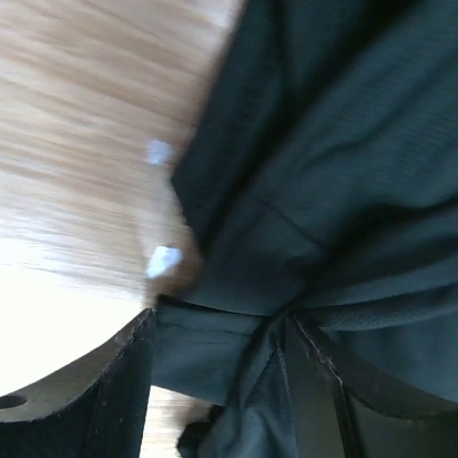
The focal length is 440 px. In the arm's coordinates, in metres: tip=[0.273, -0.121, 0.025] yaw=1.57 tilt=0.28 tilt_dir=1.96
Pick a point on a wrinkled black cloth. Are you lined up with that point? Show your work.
Wrinkled black cloth: pixel (360, 191)
Spot straight below the gripper: (221, 316)
Error right in the picture ≈ 0.042 m
Error up in the picture ≈ 0.045 m
Picture right, in the arm's axes = (cos(yaw), sin(yaw)) = (cos(1.57), sin(1.57)) = (0.001, 1.000)
Picture up, in the arm's axes = (-sin(yaw), cos(yaw)) = (-1.000, 0.001)
Move = error right · picture right + error up · picture up = 0.042 · (0.001, 1.000) + 0.045 · (-1.000, 0.001) = (-0.045, 0.042) m
New position = tip + move = (0.273, -0.121) + (-0.045, 0.042) = (0.228, -0.079) m
Distance to move = √((-0.045)² + 0.042²) = 0.062 m
Lined up (within 0.02 m)? 0.062 ≥ 0.02, so no
